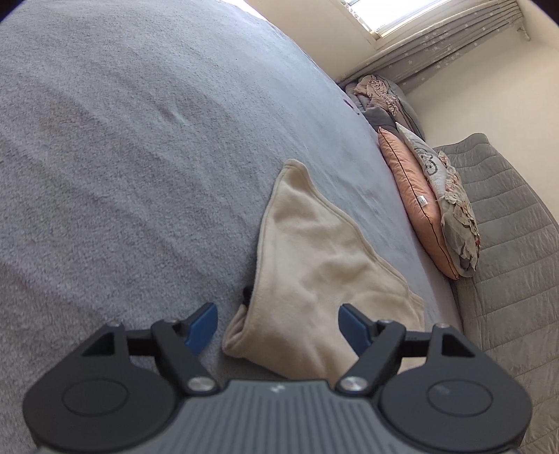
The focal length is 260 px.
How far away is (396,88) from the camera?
5.491 ft

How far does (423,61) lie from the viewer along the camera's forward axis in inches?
62.78

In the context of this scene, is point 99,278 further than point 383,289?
No

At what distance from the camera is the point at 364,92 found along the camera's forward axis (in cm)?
167.9

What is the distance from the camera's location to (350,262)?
29.2 cm

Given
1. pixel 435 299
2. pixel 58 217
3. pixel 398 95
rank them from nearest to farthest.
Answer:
1. pixel 58 217
2. pixel 435 299
3. pixel 398 95

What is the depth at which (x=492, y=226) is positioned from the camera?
891mm

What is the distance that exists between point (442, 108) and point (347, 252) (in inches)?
85.90

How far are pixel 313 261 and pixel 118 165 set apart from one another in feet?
0.592

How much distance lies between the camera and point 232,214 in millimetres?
204

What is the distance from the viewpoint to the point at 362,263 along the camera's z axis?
0.316 metres

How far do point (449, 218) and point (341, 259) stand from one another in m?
0.596

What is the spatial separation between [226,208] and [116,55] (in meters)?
0.201

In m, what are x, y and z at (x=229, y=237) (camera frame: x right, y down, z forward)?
(-0.036, -0.007, 0.193)

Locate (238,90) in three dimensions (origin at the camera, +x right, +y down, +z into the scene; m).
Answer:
(-0.053, -0.213, 0.309)

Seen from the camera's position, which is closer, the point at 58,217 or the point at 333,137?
the point at 58,217

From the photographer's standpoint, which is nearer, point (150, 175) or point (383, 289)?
point (150, 175)

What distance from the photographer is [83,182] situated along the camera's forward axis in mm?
119

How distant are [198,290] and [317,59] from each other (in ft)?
7.656

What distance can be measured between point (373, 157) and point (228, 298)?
793 mm

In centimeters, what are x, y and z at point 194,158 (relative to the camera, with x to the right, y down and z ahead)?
(-6.8, -7.2, 19.7)

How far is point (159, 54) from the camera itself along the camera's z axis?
0.712ft

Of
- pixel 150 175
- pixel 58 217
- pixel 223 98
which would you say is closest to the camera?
pixel 58 217
